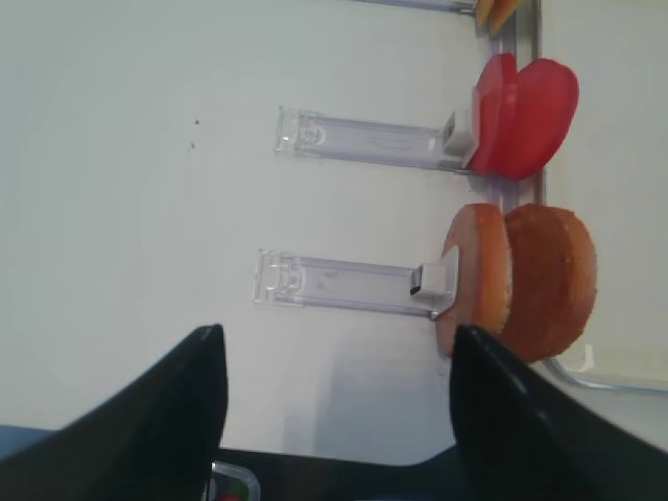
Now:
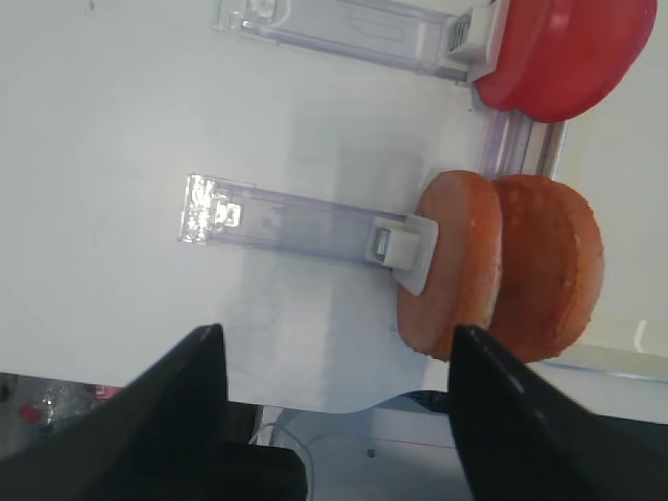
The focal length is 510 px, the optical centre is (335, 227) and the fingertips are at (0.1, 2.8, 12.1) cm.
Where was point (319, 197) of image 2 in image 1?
[362, 262]
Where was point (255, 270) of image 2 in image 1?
[314, 326]
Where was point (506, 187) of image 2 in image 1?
[508, 220]
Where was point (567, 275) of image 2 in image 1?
[566, 254]
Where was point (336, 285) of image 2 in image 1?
[384, 333]
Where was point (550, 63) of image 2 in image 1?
[513, 128]
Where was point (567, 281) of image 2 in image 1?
[567, 259]
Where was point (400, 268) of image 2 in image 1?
[434, 294]
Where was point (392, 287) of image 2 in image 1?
[433, 330]
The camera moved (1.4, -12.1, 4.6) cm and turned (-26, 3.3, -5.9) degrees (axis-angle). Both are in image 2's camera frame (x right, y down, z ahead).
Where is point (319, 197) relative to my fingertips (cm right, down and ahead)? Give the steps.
Same point in image 1: (362, 262)
Lens distortion: small
With the camera's turn undone = (362, 262) rotated by (26, -3.3, 5.9) degrees = (342, 22)
Shift in y = 22 - 197 = -175 px
Pixels from centre = 22 - 227 = -205 px
Depth = (focal length × move down - pixels from centre × move ahead) / shift = (510 × (-12.1) - (-205) × 4.6) / (-175) = (-6171 - (-943)) / (-175) = -5228 / (-175) = 29.9 cm
Right of the camera = (x - centre x) × depth / focal length = (319 - 335) × 29.9 / 510 = -0.9 cm
Down from the camera = (y - centre y) × depth / focal length = (197 - 227) × 29.9 / 510 = -1.8 cm
From the fingertips = (right, down, depth) - fingertips = (-0.9, -1.8, 29.9) - (0.1, 2.8, 12.1) = (-1.0, -4.6, 17.8) cm
Between the fingers? no
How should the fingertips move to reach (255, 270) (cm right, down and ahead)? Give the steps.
Same point in image 1: (314, 326)
Lens distortion: small
With the camera's turn undone = (314, 326) rotated by (26, -3.3, 5.9) degrees = (285, 86)
Shift in y = 86 - 270 = -184 px
Pixels from centre = 86 - 227 = -141 px
Depth = (focal length × move down - pixels from centre × move ahead) / shift = (510 × (-12.1) - (-141) × 4.6) / (-184) = (-6171 - (-648.6)) / (-184) = -5522.4 / (-184) = 30.0 cm
Right of the camera = (x - centre x) × depth / focal length = (255 - 335) × 30.0 / 510 = -4.7 cm
Down from the camera = (y - centre y) × depth / focal length = (270 - 227) × 30.0 / 510 = 2.5 cm
From the fingertips = (right, down, depth) - fingertips = (-4.7, 2.5, 30.0) - (0.1, 2.8, 12.1) = (-4.8, -0.3, 17.9) cm
Between the fingers? no
